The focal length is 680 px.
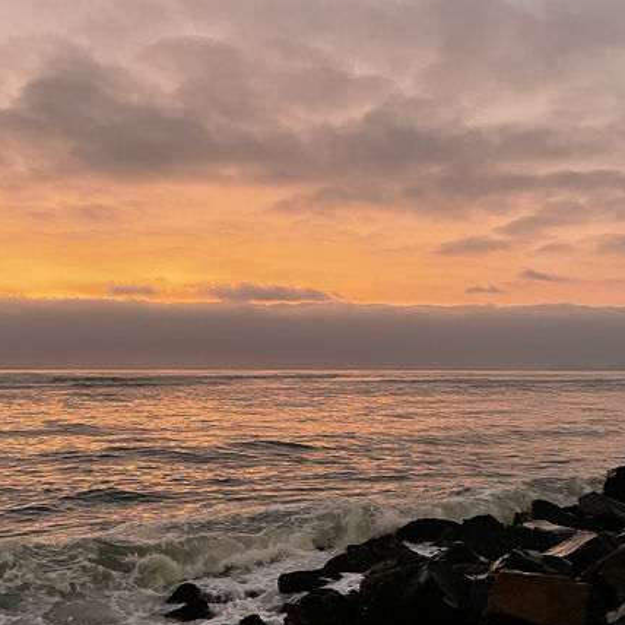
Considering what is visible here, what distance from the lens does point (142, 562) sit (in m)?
14.0

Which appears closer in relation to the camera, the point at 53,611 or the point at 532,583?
the point at 532,583

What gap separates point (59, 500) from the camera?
20862 mm

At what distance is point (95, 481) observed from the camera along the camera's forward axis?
24.2 m

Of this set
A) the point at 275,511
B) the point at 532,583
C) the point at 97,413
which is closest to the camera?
the point at 532,583

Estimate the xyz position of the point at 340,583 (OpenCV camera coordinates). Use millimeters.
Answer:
(538, 5169, 12857)

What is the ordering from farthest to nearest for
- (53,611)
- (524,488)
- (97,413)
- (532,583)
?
(97,413) → (524,488) → (53,611) → (532,583)

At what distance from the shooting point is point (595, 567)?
345 inches

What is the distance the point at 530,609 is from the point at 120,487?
18.7 m

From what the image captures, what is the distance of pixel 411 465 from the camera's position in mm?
28810

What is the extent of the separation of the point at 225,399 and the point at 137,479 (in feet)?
159

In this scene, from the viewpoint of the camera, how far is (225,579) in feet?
45.3

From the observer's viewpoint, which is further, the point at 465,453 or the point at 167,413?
the point at 167,413

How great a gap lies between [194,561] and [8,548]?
395cm

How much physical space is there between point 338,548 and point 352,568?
298cm

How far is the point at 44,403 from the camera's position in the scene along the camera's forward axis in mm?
63449

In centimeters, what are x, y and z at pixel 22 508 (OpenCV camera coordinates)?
(-843, 574, 1954)

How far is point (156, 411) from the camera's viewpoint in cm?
5763

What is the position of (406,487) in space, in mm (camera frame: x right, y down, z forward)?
(3259, 6087, 23568)

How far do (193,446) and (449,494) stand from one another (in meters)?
16.0

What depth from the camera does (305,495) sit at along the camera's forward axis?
2187 cm

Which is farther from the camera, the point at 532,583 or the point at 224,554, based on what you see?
the point at 224,554

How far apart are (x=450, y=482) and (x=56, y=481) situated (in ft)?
46.3
